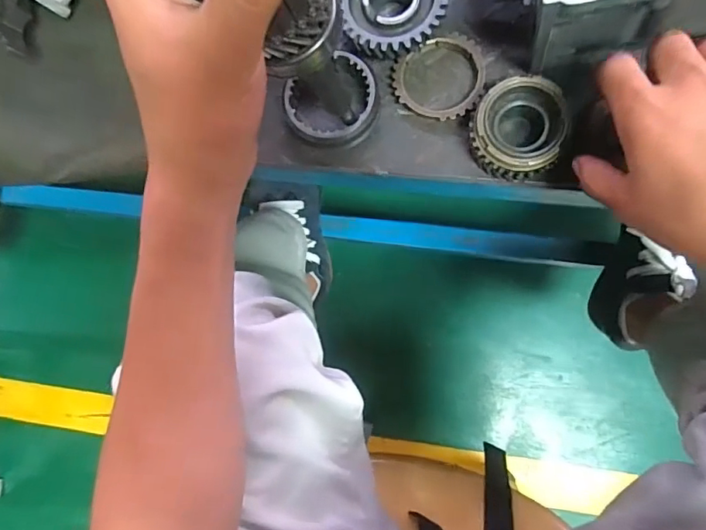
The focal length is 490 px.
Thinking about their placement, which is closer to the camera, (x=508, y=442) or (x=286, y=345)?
(x=286, y=345)

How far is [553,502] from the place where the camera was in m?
0.97

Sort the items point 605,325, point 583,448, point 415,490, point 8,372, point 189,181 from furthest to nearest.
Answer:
1. point 8,372
2. point 583,448
3. point 605,325
4. point 415,490
5. point 189,181

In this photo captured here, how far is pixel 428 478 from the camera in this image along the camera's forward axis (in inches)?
23.90

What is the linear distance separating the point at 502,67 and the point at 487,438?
844 mm

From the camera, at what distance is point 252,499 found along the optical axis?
328 mm

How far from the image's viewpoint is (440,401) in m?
1.06

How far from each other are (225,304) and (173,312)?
0.106 ft

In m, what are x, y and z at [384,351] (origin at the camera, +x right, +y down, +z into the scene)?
(0.069, 0.190, 1.085)

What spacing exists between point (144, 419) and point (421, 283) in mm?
852

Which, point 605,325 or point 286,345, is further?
point 605,325

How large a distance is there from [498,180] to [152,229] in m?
0.23

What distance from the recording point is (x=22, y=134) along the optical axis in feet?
1.33

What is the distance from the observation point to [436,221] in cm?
88.0

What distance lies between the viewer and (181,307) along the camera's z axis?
0.785 ft

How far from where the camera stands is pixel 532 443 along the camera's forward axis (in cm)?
100.7

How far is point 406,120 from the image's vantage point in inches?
14.44

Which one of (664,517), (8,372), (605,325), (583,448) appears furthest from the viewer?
(8,372)

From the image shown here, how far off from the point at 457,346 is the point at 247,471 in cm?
79.3

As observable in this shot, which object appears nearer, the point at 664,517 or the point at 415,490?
the point at 664,517

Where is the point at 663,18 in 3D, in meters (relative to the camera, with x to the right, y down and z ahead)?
(0.179, -0.142, 0.285)

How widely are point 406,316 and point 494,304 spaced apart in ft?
0.62

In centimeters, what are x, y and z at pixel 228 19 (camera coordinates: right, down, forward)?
(-4.2, -8.2, 16.6)
